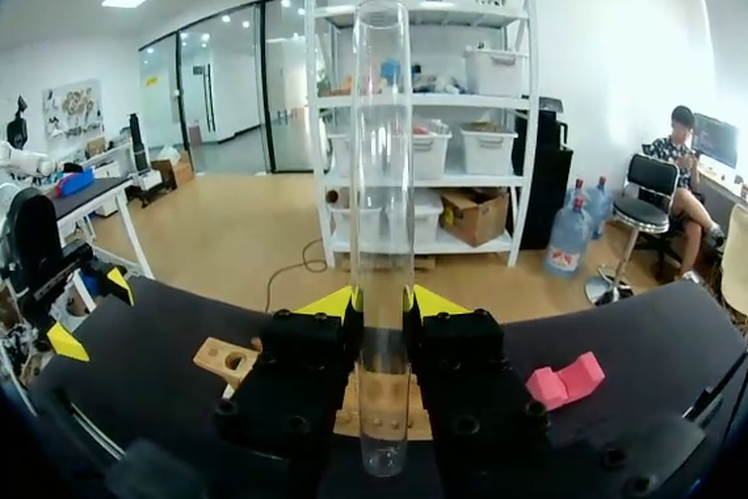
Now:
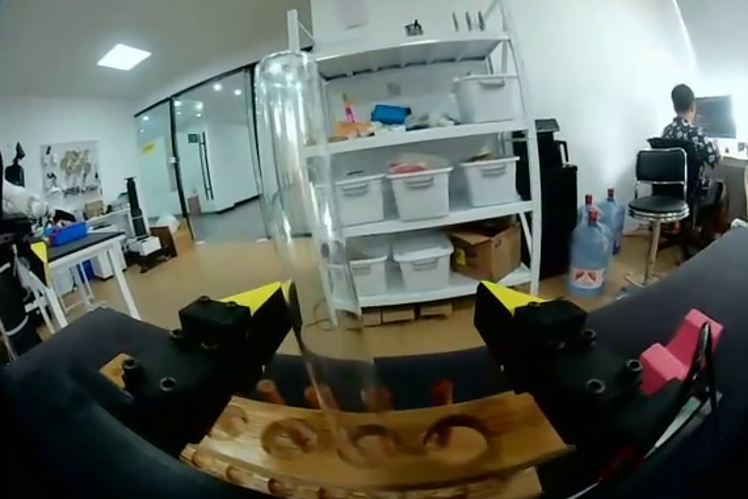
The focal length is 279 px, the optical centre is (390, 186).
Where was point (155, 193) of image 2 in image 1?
[157, 124]
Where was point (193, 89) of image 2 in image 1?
[201, 23]
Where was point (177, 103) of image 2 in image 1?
[184, 35]
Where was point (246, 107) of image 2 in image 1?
[254, 39]
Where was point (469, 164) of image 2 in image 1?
[468, 133]
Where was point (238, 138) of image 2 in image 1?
[243, 68]
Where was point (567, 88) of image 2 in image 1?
[579, 72]
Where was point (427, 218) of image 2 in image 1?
[421, 178]
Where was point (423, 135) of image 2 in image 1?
[428, 100]
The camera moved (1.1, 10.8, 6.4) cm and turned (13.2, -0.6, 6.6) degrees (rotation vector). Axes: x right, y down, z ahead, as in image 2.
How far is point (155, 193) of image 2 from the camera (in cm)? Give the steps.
Same point in image 1: (157, 124)
Lens distortion: too large to triangulate
Estimated depth: about 335.3 cm
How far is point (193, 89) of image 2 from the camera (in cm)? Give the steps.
Same point in image 1: (201, 23)
Lens distortion: too large to triangulate
Estimated depth: about 314.4 cm
